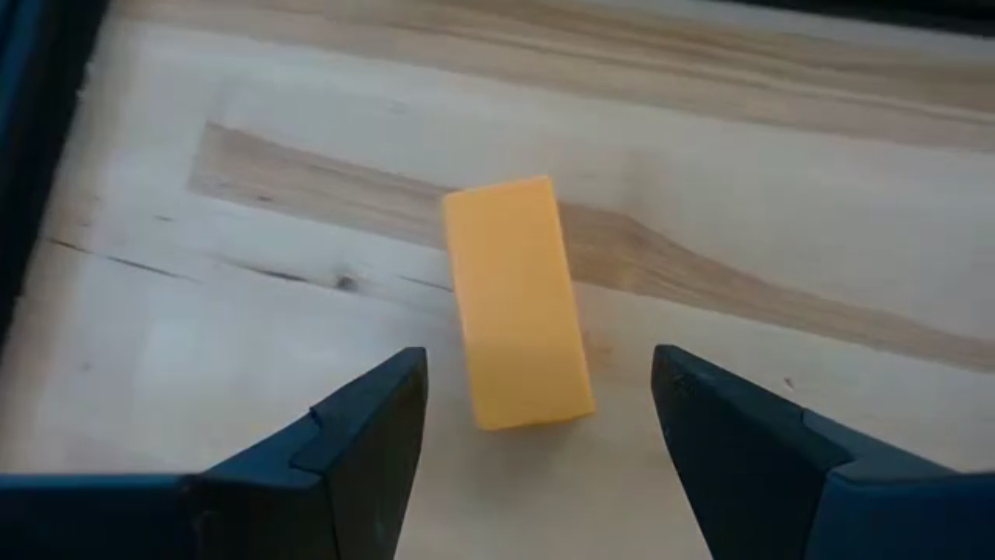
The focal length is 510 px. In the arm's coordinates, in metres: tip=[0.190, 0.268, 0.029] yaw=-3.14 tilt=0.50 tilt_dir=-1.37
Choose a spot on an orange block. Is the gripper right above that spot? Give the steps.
Orange block: at (516, 301)
Where the gripper would land: (548, 370)
Error right in the image ~ -0.008 m
Error up in the image ~ 0.017 m
Image right, in the arm's axes = (cos(yaw), sin(yaw)) = (cos(-3.14), sin(-3.14)) = (-1.000, -0.002)
Image up, in the arm's axes = (-sin(yaw), cos(yaw)) = (0.002, -1.000)
Move = error right * image right + error up * image up = -0.008 * (-1.000, -0.002) + 0.017 * (0.002, -1.000) = (0.008, -0.017) m
New position = tip + move = (0.190, 0.268) + (0.008, -0.017) = (0.198, 0.251) m
Distance to move = sqrt(0.008**2 + (-0.017)**2) = 0.019 m
Lined up (within 0.02 m)? 0.019 < 0.02, so yes
